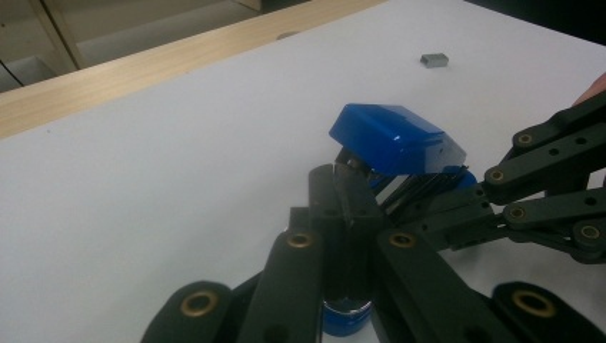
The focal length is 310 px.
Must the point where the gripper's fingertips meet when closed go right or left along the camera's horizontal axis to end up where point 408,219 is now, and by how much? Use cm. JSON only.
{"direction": "right", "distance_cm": 3.6}

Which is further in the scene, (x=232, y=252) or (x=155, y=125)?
(x=155, y=125)

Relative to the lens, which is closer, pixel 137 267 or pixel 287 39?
pixel 137 267

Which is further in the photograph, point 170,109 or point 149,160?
point 170,109

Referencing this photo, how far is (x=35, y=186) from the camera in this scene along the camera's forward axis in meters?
0.181

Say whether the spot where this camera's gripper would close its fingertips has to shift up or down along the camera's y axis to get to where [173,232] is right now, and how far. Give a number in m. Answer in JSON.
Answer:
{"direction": "down", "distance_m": 0.025}

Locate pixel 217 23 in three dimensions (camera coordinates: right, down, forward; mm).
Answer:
(-387, -671, 1398)

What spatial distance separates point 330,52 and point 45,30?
4.017ft

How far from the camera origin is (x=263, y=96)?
25.4 centimetres

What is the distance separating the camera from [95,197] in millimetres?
178

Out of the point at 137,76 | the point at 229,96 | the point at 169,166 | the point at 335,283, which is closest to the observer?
the point at 335,283

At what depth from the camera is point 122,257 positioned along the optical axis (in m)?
0.156

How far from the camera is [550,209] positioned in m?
0.119

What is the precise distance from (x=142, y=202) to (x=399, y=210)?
142 millimetres

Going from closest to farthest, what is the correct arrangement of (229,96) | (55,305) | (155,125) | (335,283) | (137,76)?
(335,283) < (55,305) < (155,125) < (229,96) < (137,76)

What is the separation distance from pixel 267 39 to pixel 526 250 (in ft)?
1.078

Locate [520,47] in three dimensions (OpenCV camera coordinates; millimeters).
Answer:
(243, -139, 344)

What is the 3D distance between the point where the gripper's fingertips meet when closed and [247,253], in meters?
0.071

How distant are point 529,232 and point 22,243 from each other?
235mm

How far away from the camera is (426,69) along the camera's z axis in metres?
0.300

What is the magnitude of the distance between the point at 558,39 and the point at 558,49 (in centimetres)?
2.9

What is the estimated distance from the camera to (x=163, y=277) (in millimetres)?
150

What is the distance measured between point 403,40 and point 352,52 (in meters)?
0.069

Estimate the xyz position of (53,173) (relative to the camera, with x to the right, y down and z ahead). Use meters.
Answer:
(-0.153, 0.001, 0.188)

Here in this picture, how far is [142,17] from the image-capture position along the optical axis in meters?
1.256

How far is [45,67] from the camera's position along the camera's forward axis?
109.7 centimetres

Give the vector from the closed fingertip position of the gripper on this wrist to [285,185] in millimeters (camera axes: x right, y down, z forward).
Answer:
(-21, 1, 80)
